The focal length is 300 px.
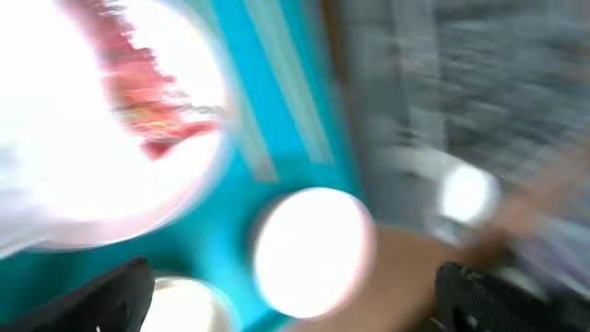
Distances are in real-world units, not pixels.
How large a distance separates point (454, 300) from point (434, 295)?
0.436 m

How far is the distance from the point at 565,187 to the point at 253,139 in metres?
0.776

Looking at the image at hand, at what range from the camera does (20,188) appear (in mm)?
192

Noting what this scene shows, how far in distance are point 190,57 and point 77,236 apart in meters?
0.153

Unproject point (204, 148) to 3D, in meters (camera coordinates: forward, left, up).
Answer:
(0.250, 0.077, 0.016)

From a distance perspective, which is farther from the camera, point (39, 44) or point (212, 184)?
point (212, 184)

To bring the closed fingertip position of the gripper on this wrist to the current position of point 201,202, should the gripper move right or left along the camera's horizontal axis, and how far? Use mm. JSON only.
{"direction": "left", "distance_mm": 82}

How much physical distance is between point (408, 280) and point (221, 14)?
0.408 meters

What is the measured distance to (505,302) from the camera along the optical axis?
6.6 centimetres

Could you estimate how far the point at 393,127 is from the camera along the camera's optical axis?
286 millimetres

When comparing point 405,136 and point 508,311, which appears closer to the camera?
point 508,311

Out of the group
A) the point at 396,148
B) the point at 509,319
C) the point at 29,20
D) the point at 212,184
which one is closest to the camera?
the point at 509,319

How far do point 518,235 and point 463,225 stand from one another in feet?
1.267

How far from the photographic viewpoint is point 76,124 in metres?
0.208

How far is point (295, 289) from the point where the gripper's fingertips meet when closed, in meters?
0.215

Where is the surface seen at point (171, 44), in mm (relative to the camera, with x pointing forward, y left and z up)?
(229, 96, 94)

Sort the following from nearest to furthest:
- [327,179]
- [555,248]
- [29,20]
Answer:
1. [29,20]
2. [327,179]
3. [555,248]

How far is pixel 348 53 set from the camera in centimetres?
29.9

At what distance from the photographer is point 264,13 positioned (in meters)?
0.273

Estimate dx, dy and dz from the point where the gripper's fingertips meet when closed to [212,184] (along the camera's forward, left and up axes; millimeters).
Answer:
(170, 73, 18)

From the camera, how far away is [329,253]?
32.2 cm

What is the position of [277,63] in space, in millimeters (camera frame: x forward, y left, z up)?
(285, 18, 99)

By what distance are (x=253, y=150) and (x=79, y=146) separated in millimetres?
134

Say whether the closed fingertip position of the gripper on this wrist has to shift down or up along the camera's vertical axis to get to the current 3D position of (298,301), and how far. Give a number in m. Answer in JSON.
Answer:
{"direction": "down", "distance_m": 0.092}

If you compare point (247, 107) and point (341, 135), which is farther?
point (341, 135)

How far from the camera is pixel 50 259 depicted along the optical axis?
210 mm

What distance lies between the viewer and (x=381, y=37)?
0.265 meters
